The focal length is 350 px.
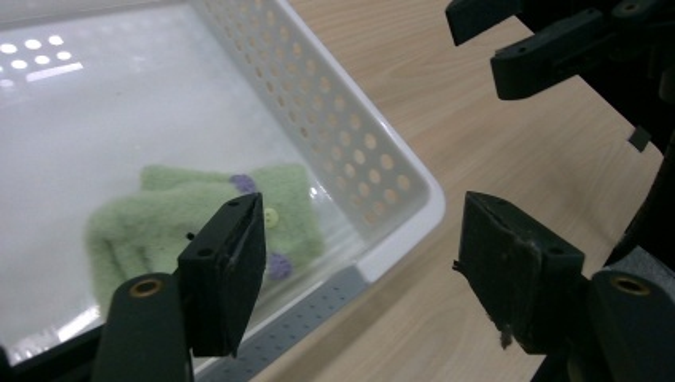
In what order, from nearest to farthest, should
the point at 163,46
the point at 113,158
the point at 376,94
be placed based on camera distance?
1. the point at 113,158
2. the point at 163,46
3. the point at 376,94

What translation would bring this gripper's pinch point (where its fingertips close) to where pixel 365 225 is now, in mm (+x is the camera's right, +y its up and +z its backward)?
(9, -15, -119)

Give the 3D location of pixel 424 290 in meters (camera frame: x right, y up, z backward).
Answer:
(0.060, -0.069, -0.239)

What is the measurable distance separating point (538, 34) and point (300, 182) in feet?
0.438

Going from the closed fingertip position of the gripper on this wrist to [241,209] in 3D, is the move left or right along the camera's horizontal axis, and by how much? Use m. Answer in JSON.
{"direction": "left", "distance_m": 0.035}

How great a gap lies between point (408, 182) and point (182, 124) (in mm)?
162

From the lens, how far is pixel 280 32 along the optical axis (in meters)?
0.219

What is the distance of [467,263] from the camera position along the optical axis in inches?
3.75

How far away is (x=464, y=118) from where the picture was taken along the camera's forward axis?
0.339 m

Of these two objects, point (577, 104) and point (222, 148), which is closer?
point (222, 148)

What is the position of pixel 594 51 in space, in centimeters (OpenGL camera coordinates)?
(10.3, 5.6, -13.7)

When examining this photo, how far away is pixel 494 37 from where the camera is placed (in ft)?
1.412

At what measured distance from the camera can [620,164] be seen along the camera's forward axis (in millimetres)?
384

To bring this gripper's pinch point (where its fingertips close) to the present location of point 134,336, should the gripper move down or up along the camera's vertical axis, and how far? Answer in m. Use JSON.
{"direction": "down", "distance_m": 0.016}

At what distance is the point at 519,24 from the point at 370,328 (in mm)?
462

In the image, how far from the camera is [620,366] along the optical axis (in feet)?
0.168

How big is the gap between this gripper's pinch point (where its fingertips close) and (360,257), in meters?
0.043

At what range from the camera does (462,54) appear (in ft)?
1.278

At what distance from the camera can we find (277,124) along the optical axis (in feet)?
0.875

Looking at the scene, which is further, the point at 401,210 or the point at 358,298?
the point at 358,298

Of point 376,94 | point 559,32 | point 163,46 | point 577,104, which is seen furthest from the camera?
point 577,104

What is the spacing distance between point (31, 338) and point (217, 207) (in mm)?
109

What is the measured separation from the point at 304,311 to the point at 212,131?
0.543 feet

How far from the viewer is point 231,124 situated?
254 mm

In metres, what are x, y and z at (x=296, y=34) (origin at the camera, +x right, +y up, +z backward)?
(-0.025, 0.095, -0.207)

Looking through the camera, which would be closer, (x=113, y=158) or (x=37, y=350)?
(x=37, y=350)

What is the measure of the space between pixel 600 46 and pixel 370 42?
243 mm
